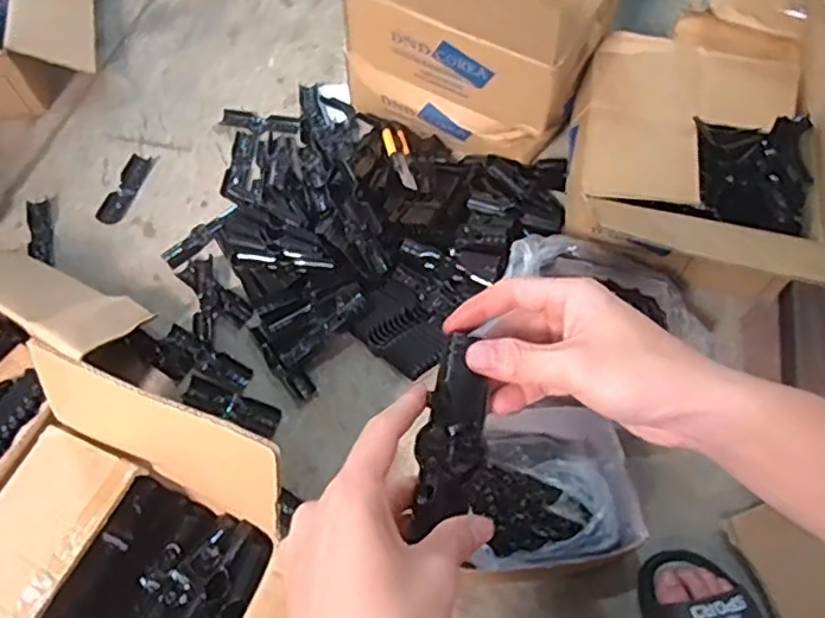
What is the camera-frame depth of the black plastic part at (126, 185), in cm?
107.3
